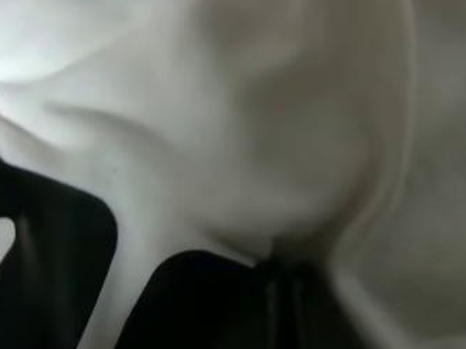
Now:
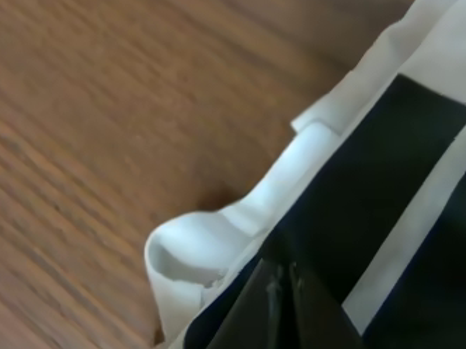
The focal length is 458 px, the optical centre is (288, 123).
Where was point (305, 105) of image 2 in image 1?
out of view
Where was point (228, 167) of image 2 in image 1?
out of view
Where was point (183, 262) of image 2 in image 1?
out of view
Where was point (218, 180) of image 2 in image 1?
out of view
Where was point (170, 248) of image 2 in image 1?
out of view
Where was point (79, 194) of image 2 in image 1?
out of view
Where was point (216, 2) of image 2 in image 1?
out of view
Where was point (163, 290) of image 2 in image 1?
out of view
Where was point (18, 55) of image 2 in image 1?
out of view
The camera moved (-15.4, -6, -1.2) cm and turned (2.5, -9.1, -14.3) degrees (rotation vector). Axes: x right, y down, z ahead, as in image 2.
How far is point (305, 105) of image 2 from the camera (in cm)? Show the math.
In image 1: out of view, so can't triangulate
Depth ~ 14.7 cm
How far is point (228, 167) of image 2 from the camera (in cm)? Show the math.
In image 1: out of view, so can't triangulate
Depth ~ 13.7 cm
